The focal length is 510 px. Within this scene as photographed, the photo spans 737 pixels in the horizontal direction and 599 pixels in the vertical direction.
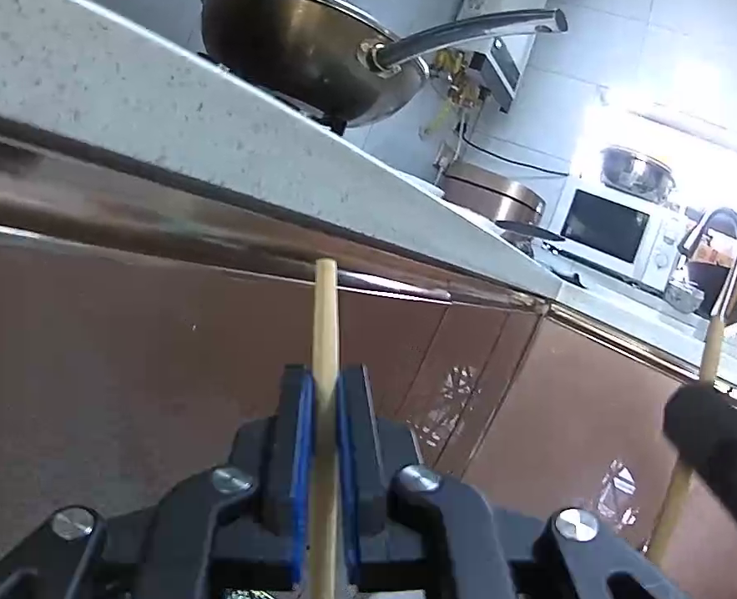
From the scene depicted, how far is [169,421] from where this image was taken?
25.1 cm

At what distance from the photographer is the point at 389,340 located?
43.0cm

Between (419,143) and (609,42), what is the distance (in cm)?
80.7

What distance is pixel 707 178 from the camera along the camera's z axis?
4.367ft

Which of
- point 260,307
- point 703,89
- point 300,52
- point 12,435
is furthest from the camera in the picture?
point 703,89

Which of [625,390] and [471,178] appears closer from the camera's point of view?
[625,390]

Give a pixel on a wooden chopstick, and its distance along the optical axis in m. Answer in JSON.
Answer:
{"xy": [325, 317], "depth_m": 0.128}

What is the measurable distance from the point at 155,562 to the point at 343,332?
0.975ft

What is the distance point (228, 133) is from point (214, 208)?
0.119 feet

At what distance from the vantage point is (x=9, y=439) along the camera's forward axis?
0.171m

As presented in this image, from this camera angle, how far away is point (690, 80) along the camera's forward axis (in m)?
1.343

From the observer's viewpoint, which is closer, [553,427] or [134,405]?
[134,405]

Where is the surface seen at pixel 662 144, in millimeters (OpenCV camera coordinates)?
(961, -467, 1407)

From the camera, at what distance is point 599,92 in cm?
149.6

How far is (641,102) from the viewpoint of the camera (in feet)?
4.666

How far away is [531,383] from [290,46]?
2.696 feet

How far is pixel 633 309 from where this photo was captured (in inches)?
54.01

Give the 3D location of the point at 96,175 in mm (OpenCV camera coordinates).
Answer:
(-96, -42, 160)
